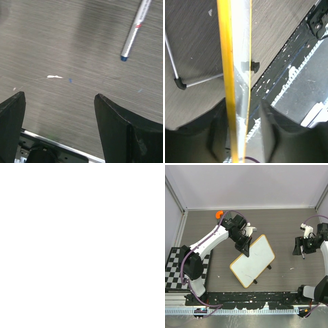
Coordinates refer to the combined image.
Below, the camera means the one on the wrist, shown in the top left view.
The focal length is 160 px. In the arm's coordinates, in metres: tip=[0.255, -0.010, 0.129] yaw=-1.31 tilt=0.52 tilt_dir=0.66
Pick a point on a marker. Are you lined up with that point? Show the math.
Marker: at (136, 23)
Going straight down, the gripper lands at: (76, 59)
Error right in the picture ≈ 0.080 m
Error up in the picture ≈ 0.058 m
Picture right, in the arm's axes = (cos(yaw), sin(yaw)) = (cos(-1.31), sin(-1.31)) = (0.258, -0.966)
Picture up, in the arm's axes = (-sin(yaw), cos(yaw)) = (0.966, 0.258)
Move = error right × picture right + error up × picture up = 0.080 × (0.258, -0.966) + 0.058 × (0.966, 0.258) = (0.077, -0.062) m
Target = tip + move = (0.255, -0.010) + (0.077, -0.062) = (0.332, -0.072) m
Distance to move = √(0.077² + (-0.062)²) = 0.099 m
Lined up (within 0.02 m)? 0.099 ≥ 0.02, so no
